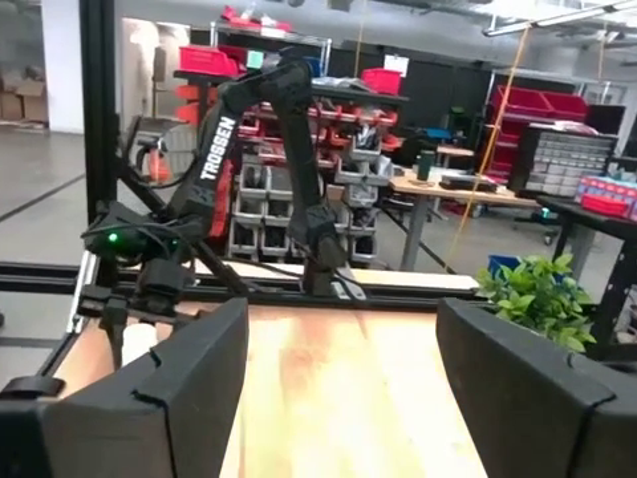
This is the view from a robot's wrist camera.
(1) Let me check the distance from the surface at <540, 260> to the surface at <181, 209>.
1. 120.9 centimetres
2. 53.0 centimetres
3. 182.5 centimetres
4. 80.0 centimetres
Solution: 2
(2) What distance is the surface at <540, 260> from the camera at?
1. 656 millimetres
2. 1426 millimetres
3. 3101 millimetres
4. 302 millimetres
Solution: 1
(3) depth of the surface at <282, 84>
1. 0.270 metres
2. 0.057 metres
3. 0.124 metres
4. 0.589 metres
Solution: 4
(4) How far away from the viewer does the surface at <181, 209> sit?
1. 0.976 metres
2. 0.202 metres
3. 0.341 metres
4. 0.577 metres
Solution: 4
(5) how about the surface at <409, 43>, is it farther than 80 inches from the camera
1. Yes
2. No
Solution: 1
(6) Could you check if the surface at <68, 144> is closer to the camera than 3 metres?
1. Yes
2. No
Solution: 2
